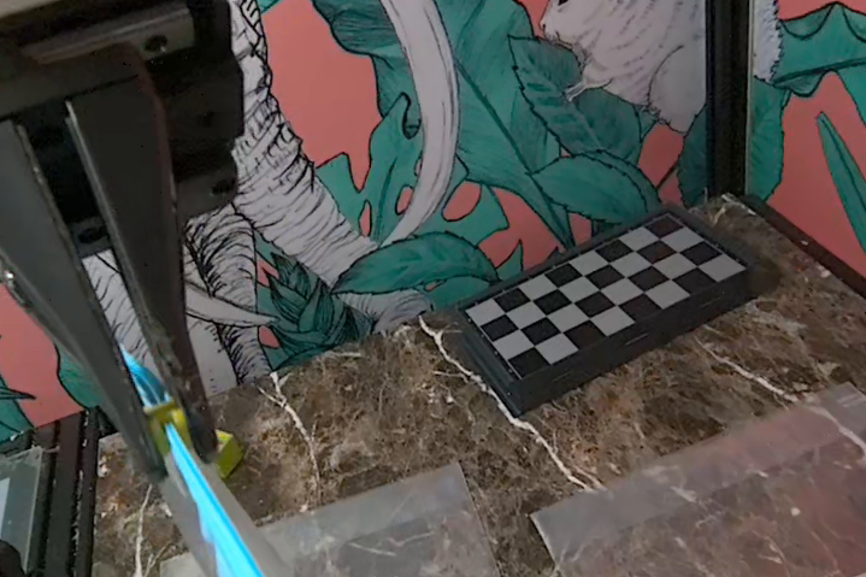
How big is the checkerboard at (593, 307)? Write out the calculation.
True size ≈ 24.7 cm
Opposite edges: (476, 367), (722, 242)
Size in pixels = √((722 − 476)² + (367 − 242)²) = 276 px
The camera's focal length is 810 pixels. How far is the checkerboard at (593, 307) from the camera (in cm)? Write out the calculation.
Distance = focal length × true size ÷ size in pixels = 810 × 24.7 ÷ 276 = 72.5 cm
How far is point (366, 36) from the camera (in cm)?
72.6
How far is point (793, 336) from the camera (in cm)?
67.7
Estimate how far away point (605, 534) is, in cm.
59.3
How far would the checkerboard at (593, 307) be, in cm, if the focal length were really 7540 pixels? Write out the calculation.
Distance = focal length × true size ÷ size in pixels = 7540 × 24.7 ÷ 276 = 674.8 cm
